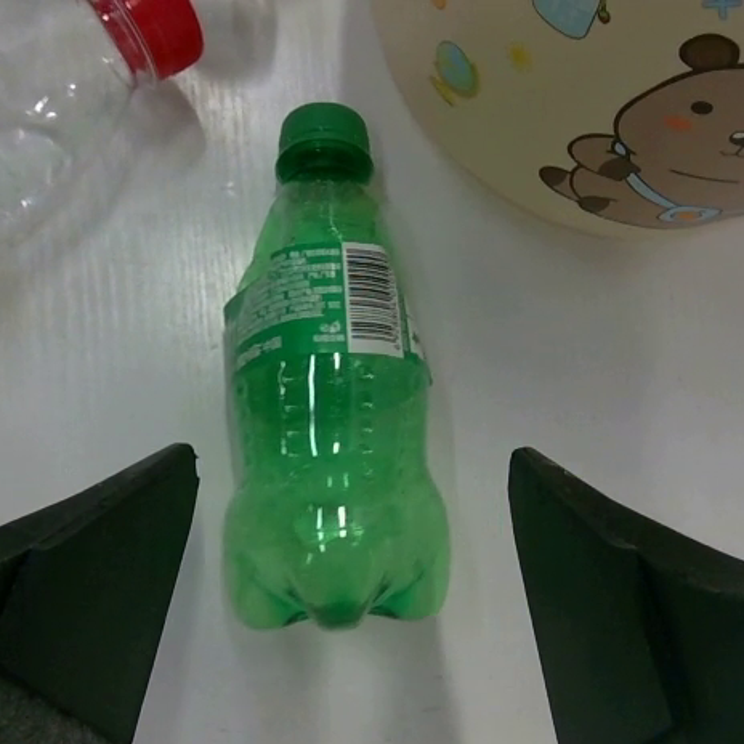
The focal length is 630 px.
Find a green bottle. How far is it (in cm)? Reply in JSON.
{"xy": [329, 464], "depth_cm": 15.8}
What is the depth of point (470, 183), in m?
0.24
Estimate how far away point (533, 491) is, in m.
0.13
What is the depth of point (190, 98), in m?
0.22
